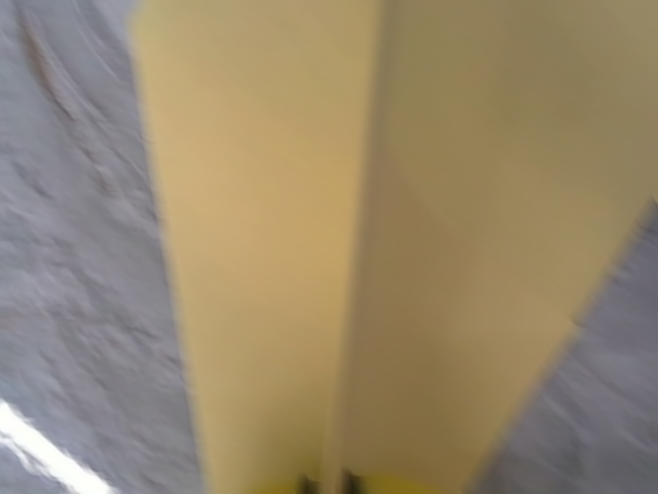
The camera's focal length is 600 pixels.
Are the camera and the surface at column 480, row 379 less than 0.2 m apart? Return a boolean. true
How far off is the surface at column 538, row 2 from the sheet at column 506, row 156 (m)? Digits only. 0.027
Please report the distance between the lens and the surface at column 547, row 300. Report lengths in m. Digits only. 0.098
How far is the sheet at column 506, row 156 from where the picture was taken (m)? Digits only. 0.101
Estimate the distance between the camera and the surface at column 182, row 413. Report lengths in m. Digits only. 0.100
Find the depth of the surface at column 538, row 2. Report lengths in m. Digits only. 0.103
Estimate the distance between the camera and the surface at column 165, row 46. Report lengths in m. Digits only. 0.109
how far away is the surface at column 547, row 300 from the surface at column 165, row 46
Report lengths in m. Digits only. 0.080
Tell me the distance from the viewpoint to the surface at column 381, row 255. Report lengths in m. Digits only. 0.100
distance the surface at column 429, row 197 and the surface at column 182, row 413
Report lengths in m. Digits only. 0.055
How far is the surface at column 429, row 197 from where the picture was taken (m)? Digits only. 0.101
